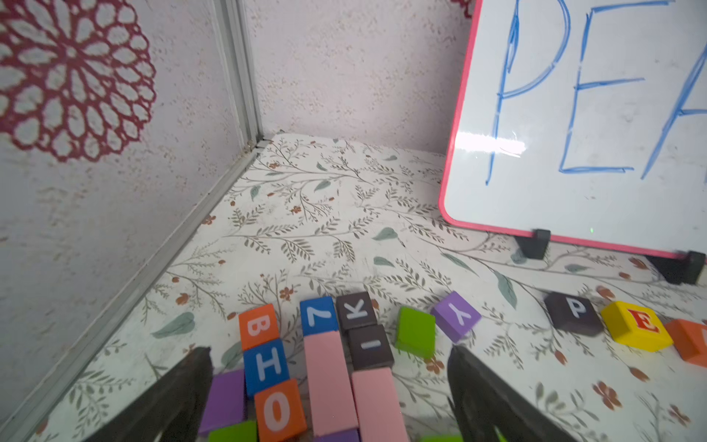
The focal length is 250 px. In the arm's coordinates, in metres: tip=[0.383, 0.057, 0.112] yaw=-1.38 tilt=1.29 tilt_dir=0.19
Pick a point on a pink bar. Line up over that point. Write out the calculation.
Pink bar: at (332, 406)
Where the gripper would land: (336, 419)
Gap right in the image: about -0.003 m
Gap up in the image: about 0.007 m
Image right, in the arm's axes = (cos(yaw), sin(yaw)) = (cos(-1.38), sin(-1.38)) = (0.190, -0.982)
Image up, in the arm's axes = (-sin(yaw), cos(yaw)) = (0.982, 0.190)
Move = gap right * image right + gap up * image up = -0.003 * (0.190, -0.982) + 0.007 * (0.982, 0.190) = (0.006, 0.004) m
Goal = tip + move = (0.383, 0.057) + (0.006, 0.004) = (0.389, 0.061) m
Length of the move = sqrt(0.006^2 + 0.004^2) = 0.007 m
Lined up before moving (within 0.02 m)? 0.007 < 0.02, so yes
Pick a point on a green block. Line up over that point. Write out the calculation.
Green block: at (416, 323)
Where the gripper would land: (336, 419)
Gap right in the image: about 0.067 m
Gap up in the image: about 0.061 m
Image right, in the arm's axes = (cos(yaw), sin(yaw)) = (cos(-1.38), sin(-1.38)) = (0.190, -0.982)
Image up, in the arm's axes = (-sin(yaw), cos(yaw)) = (0.982, 0.190)
Move = gap right * image right + gap up * image up = 0.067 * (0.190, -0.982) + 0.061 * (0.982, 0.190) = (0.073, -0.054) m
Goal = tip + move = (0.383, 0.057) + (0.073, -0.054) = (0.456, 0.003) m
Length of the move = sqrt(0.073^2 + (-0.054)^2) = 0.091 m
Lined up before moving (within 0.02 m)? 0.091 >= 0.02, so no
